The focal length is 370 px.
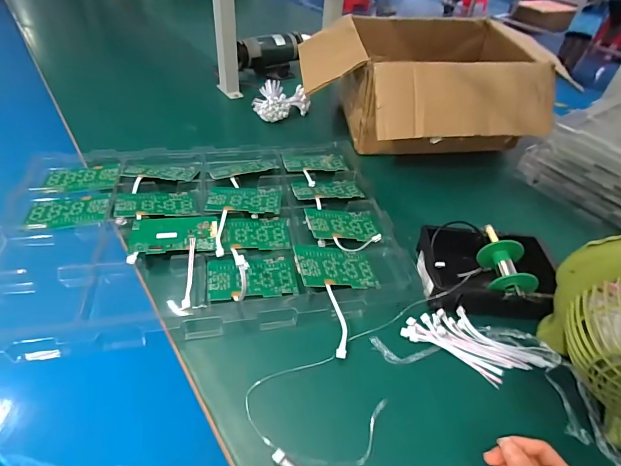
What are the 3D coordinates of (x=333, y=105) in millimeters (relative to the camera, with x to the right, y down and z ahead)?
(64, -363, 1060)

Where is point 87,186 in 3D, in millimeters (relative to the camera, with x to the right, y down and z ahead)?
(-421, -88, 700)

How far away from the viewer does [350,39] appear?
0.823 m

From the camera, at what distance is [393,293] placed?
0.578 metres

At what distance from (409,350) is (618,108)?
2.535ft

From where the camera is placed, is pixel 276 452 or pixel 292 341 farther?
pixel 292 341

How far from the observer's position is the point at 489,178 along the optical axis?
0.872 metres

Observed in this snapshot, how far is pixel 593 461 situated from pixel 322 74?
76.1cm

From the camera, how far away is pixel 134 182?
69.8 cm

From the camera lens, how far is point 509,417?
0.456 meters

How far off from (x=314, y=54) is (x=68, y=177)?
0.592 meters

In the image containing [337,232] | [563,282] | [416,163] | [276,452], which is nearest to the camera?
[276,452]

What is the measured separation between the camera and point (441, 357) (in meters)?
0.499

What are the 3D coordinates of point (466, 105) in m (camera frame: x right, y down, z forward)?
(0.303, -0.247, 0.721)

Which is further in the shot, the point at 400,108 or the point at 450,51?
the point at 450,51

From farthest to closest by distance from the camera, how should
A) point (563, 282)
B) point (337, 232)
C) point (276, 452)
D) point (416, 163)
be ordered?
point (416, 163) > point (337, 232) > point (563, 282) > point (276, 452)

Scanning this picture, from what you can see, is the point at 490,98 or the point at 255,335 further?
the point at 490,98

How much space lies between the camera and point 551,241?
694 millimetres

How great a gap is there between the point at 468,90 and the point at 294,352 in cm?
58.7

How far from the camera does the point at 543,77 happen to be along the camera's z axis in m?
0.742

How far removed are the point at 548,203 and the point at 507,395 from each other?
0.506 m

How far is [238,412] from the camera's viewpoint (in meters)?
0.429

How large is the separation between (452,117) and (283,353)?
0.546 metres
